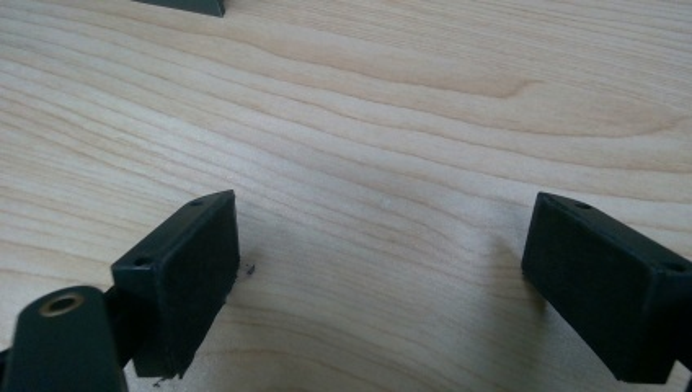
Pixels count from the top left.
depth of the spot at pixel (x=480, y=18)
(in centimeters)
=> 15.2 centimeters.
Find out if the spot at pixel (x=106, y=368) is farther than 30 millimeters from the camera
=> Yep.
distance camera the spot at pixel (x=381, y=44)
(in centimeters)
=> 14.5 centimeters.
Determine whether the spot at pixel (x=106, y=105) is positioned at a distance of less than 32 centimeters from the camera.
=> Yep.
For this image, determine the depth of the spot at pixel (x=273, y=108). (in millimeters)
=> 130 millimeters.
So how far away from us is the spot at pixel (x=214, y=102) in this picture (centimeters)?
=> 13.2 centimeters.
